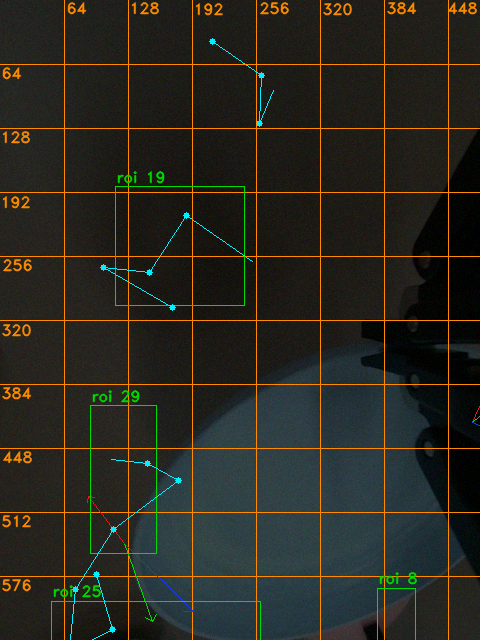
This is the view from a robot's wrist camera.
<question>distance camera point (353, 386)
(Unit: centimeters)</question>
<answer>18.2 cm</answer>
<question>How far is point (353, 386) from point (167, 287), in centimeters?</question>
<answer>18.1 cm</answer>
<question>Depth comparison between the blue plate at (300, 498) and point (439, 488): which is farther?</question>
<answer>the blue plate at (300, 498)</answer>
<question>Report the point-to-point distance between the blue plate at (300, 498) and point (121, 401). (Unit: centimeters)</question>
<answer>18.8 cm</answer>
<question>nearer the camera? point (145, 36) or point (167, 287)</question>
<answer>point (145, 36)</answer>
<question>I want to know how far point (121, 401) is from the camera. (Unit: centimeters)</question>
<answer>33.4 cm</answer>
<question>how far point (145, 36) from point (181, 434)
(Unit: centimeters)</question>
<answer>31.7 cm</answer>
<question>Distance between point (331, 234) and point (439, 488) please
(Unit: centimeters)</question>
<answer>27.4 cm</answer>
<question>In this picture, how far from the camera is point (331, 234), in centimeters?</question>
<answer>34.9 cm</answer>
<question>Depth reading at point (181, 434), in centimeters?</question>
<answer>36.9 cm</answer>
